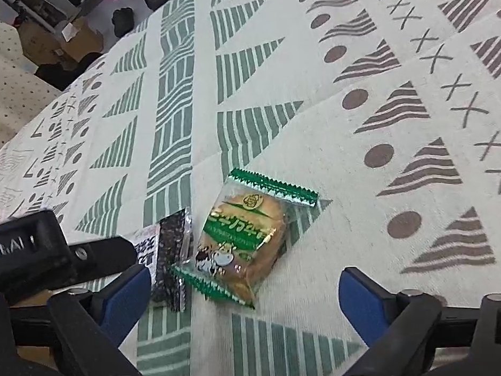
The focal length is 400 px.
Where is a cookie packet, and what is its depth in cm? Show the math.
Pixel: (242, 239)
Opposite edges: (207, 296), (277, 180)
Apparent size = sqrt((277 - 207)^2 + (296 - 180)^2) = 135 px
Actual size: about 7.9 cm
Depth = focal length * actual size / apparent size = 400 * 7.9 / 135 = 23.4 cm
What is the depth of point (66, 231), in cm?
38.0
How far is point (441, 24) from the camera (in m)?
0.23
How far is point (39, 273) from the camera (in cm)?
12.9
